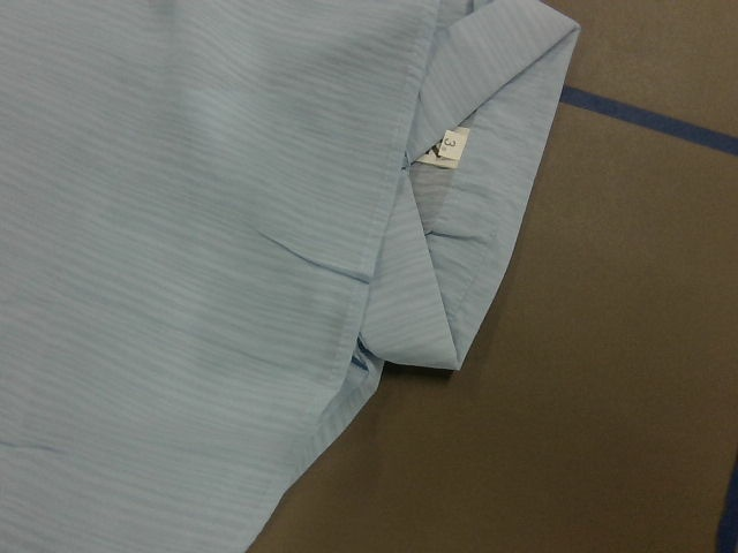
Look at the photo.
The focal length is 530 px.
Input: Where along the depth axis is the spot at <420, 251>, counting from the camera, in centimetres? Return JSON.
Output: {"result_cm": 27.6}
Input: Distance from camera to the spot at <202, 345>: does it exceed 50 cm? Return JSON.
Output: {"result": false}
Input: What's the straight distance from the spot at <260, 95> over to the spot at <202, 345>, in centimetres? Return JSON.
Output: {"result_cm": 14.1}
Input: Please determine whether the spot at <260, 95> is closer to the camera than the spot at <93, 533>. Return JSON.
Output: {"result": false}
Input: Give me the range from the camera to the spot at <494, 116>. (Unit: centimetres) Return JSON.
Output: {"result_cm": 28.7}
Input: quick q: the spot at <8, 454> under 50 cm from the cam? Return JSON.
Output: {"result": true}
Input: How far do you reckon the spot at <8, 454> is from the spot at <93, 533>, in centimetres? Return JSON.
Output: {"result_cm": 5.9}
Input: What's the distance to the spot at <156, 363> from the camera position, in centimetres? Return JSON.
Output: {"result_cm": 26.9}
